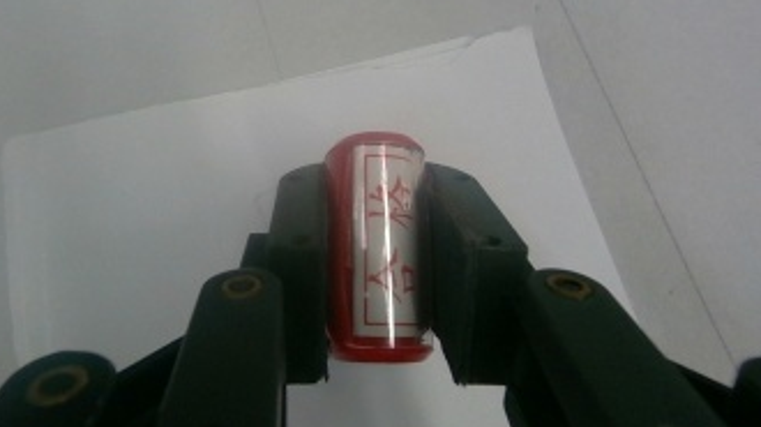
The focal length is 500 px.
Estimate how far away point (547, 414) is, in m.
0.065
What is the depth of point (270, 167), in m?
0.138
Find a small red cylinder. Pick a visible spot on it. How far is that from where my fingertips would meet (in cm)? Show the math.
Where the fingertips would meet: at (368, 218), depth ~ 11.2 cm
Small red cylinder: at (374, 162), depth ~ 10.0 cm
Forward = object depth - fingertip depth = 10.0 - 11.2 = -1.2 cm
Right of the fingertips ~ 0.0 cm
Down from the fingertips ~ -1.2 cm
Distance = sqrt(forward**2 + right**2 + down**2) = sqrt((-1.2)**2 + 0.0**2 + (-1.2)**2) = 1.7 cm
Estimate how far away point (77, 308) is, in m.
0.127
